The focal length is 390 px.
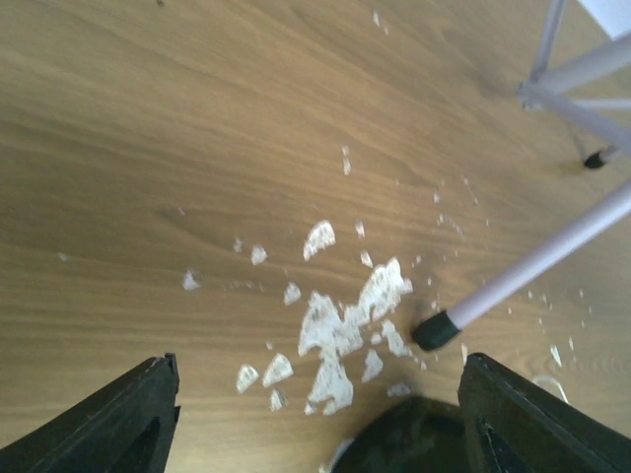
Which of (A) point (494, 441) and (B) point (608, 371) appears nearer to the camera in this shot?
(A) point (494, 441)

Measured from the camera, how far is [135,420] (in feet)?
0.248

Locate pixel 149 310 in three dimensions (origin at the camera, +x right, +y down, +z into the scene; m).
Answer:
(-0.069, 0.029, 0.161)

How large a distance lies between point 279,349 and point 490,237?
212 mm

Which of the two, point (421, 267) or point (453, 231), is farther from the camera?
point (453, 231)

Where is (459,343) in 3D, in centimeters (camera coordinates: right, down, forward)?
(10.3, 7.3, 27.3)

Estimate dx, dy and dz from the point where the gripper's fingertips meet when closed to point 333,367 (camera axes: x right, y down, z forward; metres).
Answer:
(0.010, 0.034, 0.114)

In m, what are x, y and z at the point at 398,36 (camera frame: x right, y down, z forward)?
(0.064, -0.154, 0.291)

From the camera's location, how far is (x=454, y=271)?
28.2 cm

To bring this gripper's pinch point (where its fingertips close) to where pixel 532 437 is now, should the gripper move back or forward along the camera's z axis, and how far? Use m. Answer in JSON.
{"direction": "back", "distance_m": 0.031}

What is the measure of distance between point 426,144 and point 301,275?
0.152 meters

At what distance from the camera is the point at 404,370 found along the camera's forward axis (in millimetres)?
238

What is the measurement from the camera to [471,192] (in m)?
0.313

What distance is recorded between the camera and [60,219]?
14.8cm

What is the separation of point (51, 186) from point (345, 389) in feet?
0.554

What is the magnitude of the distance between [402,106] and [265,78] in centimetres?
11.2

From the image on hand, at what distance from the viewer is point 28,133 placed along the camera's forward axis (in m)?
0.147

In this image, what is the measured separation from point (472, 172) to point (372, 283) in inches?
5.96

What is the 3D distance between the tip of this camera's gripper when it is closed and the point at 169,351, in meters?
0.093

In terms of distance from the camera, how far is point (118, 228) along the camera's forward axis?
0.524 feet

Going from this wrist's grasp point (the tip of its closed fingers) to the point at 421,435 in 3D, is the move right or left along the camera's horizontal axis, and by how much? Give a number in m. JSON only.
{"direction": "right", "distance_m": 0.062}

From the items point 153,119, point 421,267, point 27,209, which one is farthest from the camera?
point 421,267

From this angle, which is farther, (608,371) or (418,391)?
(608,371)

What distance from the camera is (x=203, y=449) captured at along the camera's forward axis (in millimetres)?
164

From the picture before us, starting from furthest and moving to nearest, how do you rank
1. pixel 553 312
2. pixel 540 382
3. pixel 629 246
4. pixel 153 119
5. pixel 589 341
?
pixel 629 246
pixel 589 341
pixel 553 312
pixel 540 382
pixel 153 119

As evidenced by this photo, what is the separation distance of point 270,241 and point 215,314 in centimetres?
4.6

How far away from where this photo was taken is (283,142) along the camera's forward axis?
214mm
